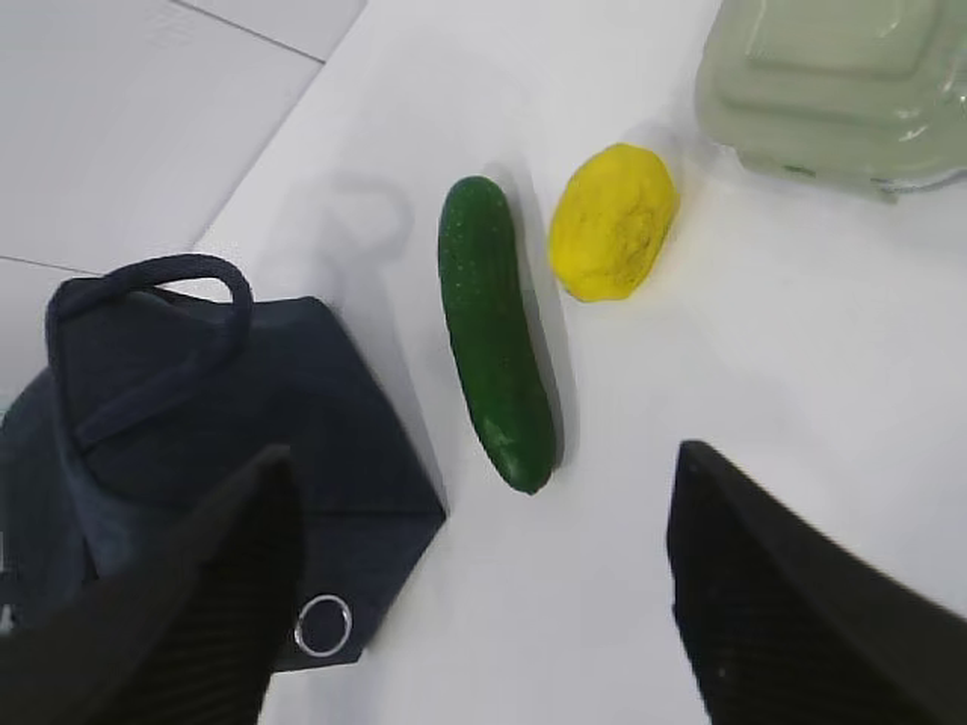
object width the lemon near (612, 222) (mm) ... 48
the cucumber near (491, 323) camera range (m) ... 0.359
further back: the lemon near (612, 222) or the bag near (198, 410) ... bag
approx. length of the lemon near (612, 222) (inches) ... 2.6
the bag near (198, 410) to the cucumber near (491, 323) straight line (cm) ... 14.6
